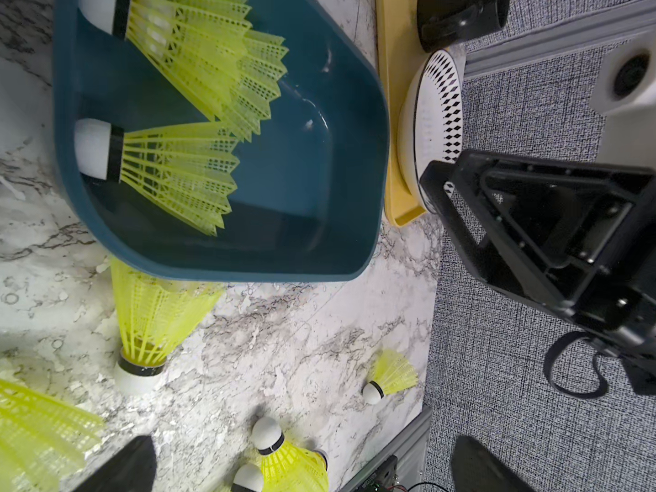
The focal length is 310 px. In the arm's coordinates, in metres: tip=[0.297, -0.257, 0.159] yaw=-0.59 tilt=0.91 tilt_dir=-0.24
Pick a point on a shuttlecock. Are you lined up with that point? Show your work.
Shuttlecock: pixel (3, 439)
Where the gripper would land if it went straight down: (132, 346)
Offset right in the image ~ -0.057 m
Offset up in the image ~ -0.015 m
Image right, in the arm's axes = (cos(yaw), sin(yaw)) = (cos(-0.59), sin(-0.59)) = (0.831, -0.556)
Image up, in the arm's axes = (-sin(yaw), cos(yaw)) = (0.556, 0.831)
Move = offset right * image right + offset up * image up = -0.057 * (0.831, -0.556) + (-0.015) * (0.556, 0.831) = (-0.056, 0.019) m
New position = tip + move = (0.297, -0.257) + (-0.056, 0.019) = (0.241, -0.238) m
Length of the move = sqrt((-0.056)**2 + 0.019**2) = 0.059 m
Lined up (within 0.02 m)? 0.059 >= 0.02, so no
